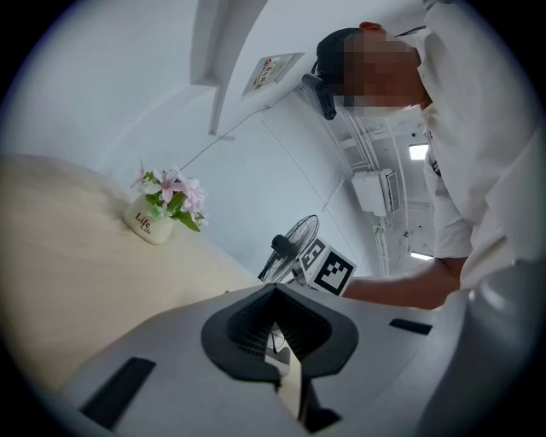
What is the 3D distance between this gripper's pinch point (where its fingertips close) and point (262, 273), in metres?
1.094

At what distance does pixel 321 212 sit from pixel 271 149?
4.257 feet

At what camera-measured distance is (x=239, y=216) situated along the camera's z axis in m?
1.504

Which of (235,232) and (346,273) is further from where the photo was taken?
(235,232)

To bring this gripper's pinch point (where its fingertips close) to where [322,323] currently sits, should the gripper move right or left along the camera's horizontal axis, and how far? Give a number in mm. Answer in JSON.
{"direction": "right", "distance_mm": 21}

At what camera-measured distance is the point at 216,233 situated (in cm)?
140.3

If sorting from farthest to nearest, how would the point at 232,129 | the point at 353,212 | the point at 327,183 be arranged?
the point at 353,212
the point at 327,183
the point at 232,129

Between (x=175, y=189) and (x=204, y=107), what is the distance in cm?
92.8

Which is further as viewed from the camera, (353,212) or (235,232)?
(353,212)

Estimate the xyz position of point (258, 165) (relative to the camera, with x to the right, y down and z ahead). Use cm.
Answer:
(-17.8, -67.6, 152.2)

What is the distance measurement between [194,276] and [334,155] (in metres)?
2.652

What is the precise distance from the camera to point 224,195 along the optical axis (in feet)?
4.561

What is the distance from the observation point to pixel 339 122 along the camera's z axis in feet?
5.905

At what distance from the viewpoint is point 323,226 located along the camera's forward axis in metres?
2.206

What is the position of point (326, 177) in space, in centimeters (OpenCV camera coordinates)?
(94.0, -74.1, 208.9)

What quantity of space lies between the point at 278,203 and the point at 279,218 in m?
0.212

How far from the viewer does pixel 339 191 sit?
90.00 inches

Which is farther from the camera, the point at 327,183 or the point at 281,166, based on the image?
the point at 327,183

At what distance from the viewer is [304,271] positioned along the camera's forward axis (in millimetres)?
189

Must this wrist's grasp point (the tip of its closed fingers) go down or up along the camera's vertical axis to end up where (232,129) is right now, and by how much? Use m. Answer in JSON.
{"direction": "up", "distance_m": 1.116}

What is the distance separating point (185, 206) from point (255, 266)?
160.1cm

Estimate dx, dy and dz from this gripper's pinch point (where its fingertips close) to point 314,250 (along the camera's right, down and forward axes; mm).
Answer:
(62, -1, 96)

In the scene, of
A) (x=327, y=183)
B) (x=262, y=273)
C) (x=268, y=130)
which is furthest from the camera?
(x=327, y=183)

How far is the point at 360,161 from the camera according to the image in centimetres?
209.5

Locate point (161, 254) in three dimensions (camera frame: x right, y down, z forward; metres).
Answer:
(-0.258, 0.082, 0.240)

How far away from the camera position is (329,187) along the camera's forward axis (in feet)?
7.078

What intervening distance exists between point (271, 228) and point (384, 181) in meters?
2.060
